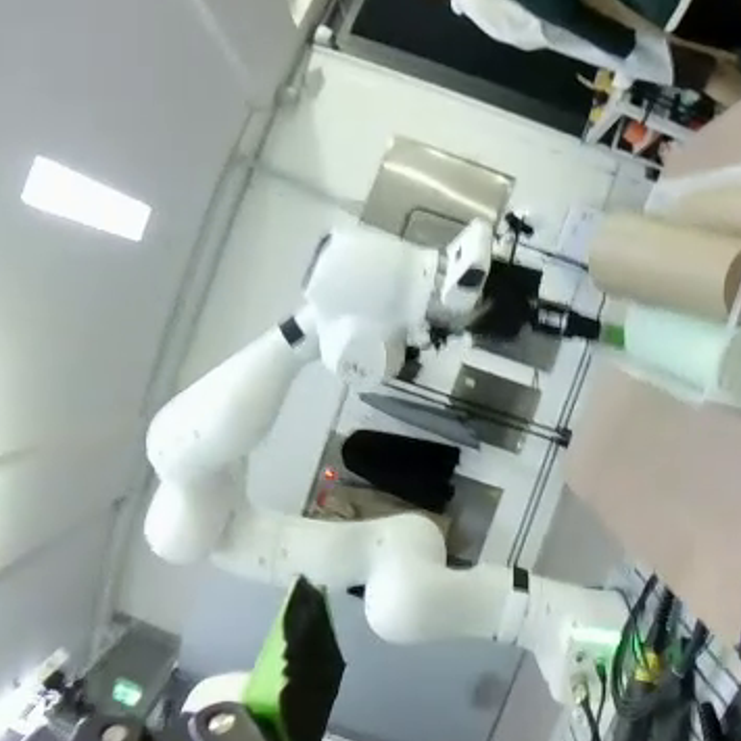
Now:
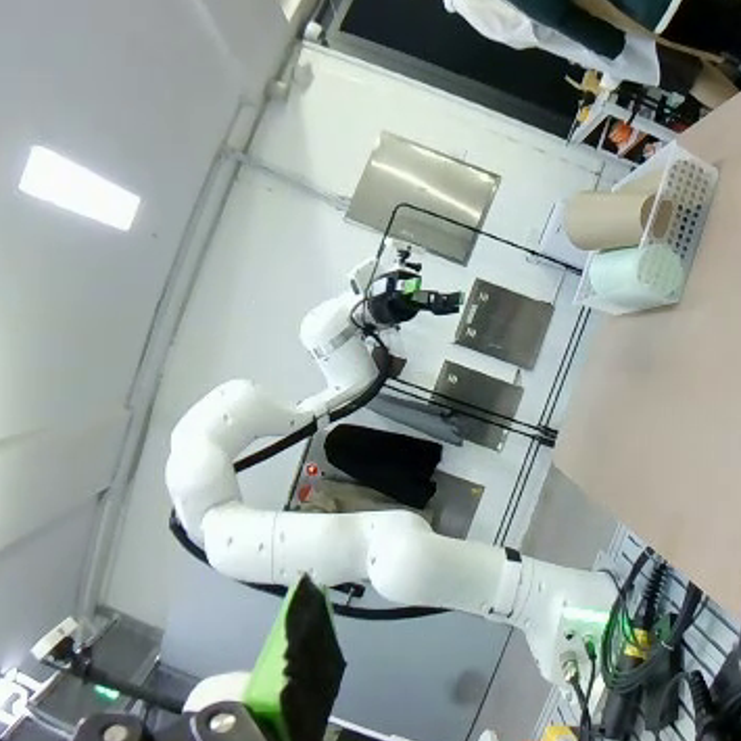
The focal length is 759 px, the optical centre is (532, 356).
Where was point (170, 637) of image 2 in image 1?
[187, 644]
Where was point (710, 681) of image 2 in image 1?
[721, 712]
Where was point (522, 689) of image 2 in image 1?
[542, 695]
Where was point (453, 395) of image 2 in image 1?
[471, 399]
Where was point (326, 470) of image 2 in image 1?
[344, 475]
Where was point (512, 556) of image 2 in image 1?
[519, 579]
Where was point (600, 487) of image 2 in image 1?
[608, 507]
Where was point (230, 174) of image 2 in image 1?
[242, 180]
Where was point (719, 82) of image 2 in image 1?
[733, 79]
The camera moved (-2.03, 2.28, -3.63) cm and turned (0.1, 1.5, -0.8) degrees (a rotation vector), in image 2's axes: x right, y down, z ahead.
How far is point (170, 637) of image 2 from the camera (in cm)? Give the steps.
In image 1: (187, 644)
Lens distortion: too large to triangulate
Depth by eye ≈ 374.0 cm
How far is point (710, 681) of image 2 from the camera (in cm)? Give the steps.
In image 1: (721, 712)
Lens distortion: too large to triangulate
Depth by eye ≈ 79.2 cm
